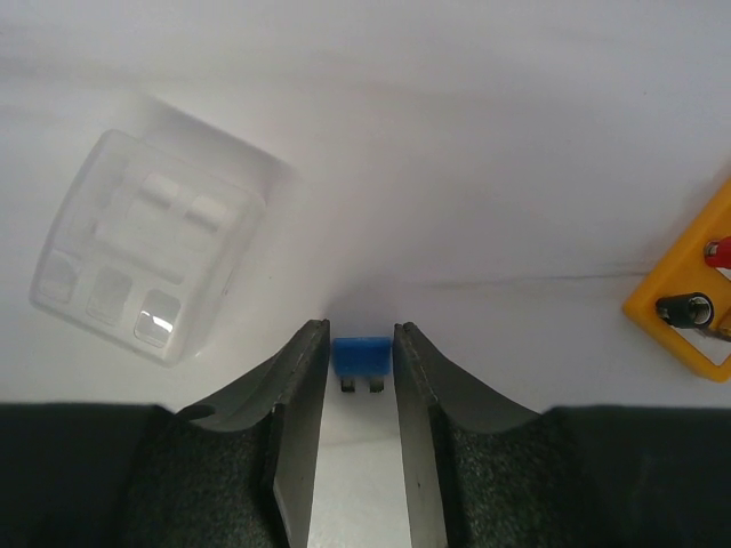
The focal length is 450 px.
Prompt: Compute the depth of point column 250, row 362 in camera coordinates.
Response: Approx. 0.152 m.

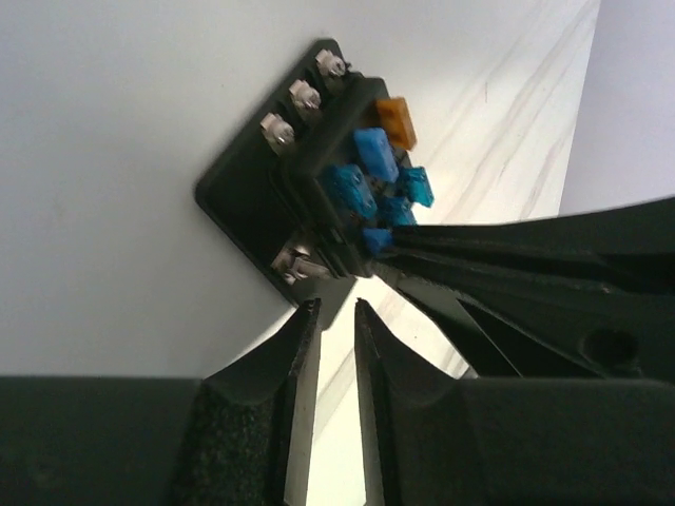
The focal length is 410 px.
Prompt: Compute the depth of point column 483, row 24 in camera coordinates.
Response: Approx. 0.230 m.

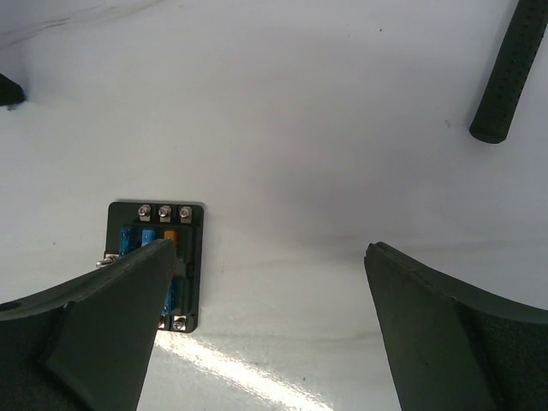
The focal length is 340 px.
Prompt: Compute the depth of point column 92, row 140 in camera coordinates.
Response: Approx. 0.250 m.

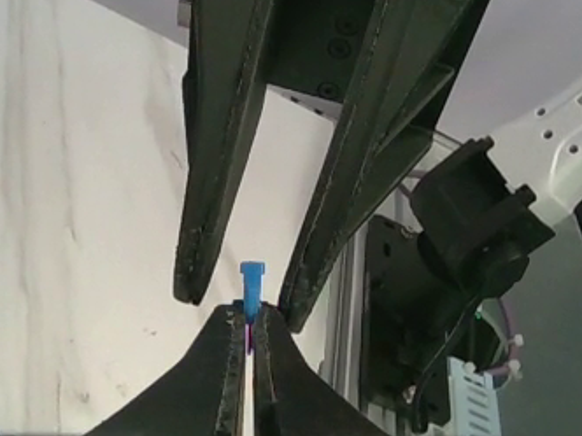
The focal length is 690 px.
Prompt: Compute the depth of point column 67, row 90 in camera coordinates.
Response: Approx. 0.551 m.

